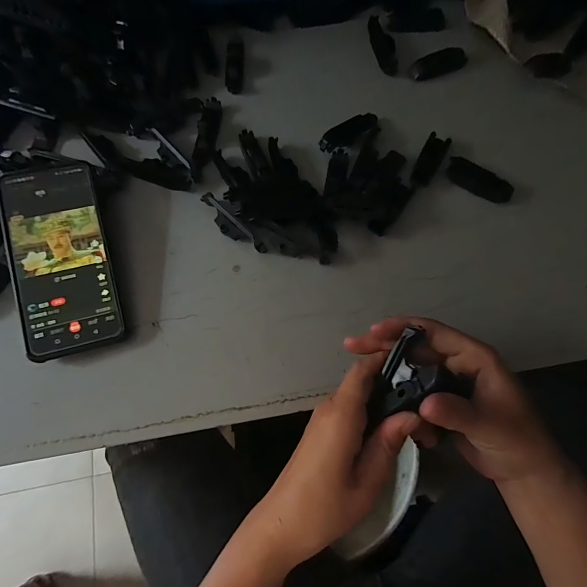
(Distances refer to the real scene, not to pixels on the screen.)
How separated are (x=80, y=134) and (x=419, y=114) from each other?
1.171 ft

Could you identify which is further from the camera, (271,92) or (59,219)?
(271,92)

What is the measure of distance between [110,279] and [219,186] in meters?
0.138

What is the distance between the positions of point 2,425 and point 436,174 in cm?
45.2

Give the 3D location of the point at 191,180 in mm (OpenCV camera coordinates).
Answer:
(-100, -111, 337)

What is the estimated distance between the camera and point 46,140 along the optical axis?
0.353 meters

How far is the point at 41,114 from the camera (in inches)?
13.45

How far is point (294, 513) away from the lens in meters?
0.194

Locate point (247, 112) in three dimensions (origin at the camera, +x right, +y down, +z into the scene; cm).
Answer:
(-5.0, -19.5, 37.1)

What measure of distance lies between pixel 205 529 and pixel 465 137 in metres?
0.485

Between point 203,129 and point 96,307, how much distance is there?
0.203m

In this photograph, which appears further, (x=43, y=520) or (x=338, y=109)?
(x=43, y=520)

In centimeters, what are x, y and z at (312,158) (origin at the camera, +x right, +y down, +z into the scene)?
(1.9, -13.6, 34.8)

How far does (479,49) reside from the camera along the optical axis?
15.42 inches

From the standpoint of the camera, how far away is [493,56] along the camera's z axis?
38.6 centimetres

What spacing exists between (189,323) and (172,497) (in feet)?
0.667

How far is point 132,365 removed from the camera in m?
0.292

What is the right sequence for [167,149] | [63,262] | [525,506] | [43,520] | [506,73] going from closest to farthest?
[525,506] < [63,262] < [167,149] < [506,73] < [43,520]

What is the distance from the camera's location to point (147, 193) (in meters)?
0.343

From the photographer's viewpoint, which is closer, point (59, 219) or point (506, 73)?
point (59, 219)

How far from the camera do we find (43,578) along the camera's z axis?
0.683 meters

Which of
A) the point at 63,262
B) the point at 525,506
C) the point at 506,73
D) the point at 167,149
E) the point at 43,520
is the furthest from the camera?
the point at 43,520

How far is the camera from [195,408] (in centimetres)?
28.5
